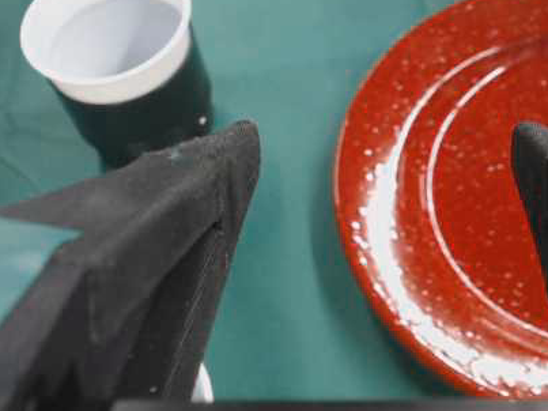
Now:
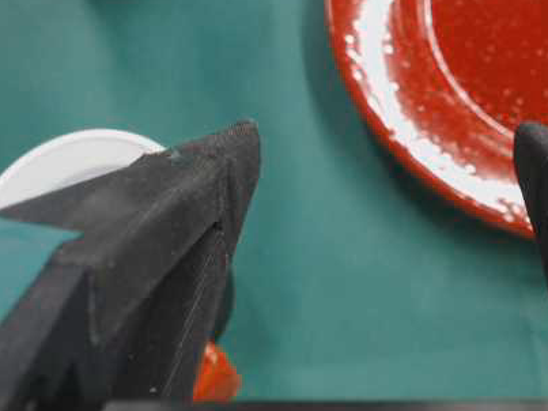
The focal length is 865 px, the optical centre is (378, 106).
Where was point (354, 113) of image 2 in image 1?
[361, 299]
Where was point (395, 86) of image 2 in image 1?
[399, 271]
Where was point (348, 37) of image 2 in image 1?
[355, 223]
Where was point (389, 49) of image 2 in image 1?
[394, 235]
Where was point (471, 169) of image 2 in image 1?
[473, 354]
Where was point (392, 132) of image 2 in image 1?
[397, 317]
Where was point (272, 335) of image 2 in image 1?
out of view
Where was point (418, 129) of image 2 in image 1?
[422, 314]
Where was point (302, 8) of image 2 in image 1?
[311, 196]
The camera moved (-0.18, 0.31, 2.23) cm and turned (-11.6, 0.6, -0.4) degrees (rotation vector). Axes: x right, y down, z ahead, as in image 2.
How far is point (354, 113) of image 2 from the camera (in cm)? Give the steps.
In image 1: (361, 299)
Lens distortion: small
Corrected for the turn = (361, 299) rotated by (11.6, -0.6, 0.4) degrees = (352, 121)
Parallax in y = 121 - 113 = 8 px, too small to triangulate
Estimated depth: about 39.6 cm
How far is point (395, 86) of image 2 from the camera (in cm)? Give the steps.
In image 1: (399, 271)
Lens distortion: small
Corrected for the turn = (399, 271) rotated by (11.6, -0.6, 0.4) degrees = (389, 94)
Parallax in y = 94 - 86 = 8 px, too small to triangulate
Estimated depth: about 38.5 cm
